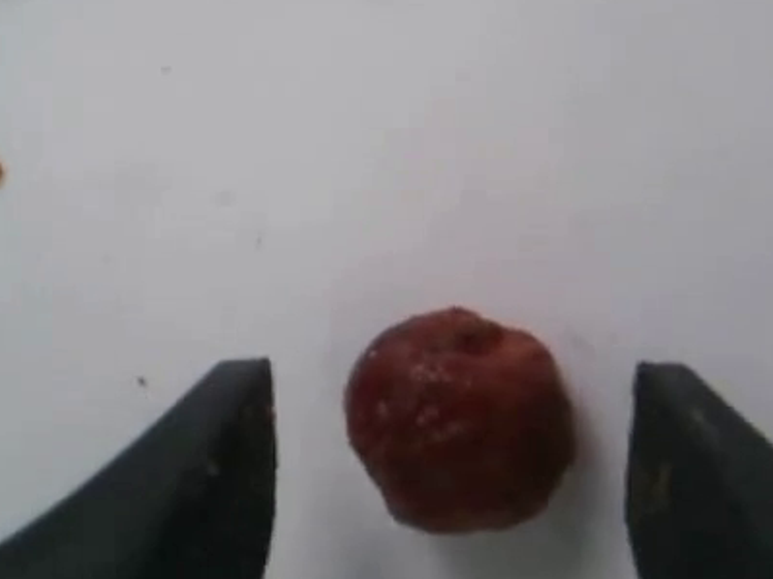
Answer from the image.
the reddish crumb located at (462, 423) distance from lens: 11.4 centimetres
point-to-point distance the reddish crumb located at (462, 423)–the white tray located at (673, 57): 5.3 centimetres
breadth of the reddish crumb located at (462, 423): 2.8 centimetres
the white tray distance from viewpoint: 12.1 centimetres
